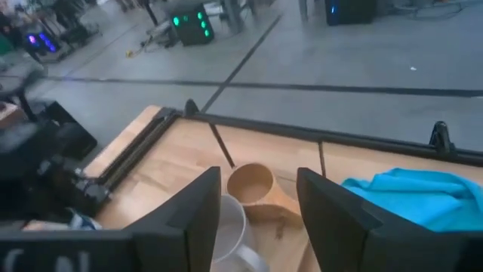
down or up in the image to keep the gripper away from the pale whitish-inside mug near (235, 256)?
up
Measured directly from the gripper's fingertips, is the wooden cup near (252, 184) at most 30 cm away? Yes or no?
no
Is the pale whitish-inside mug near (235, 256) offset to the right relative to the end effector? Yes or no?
no
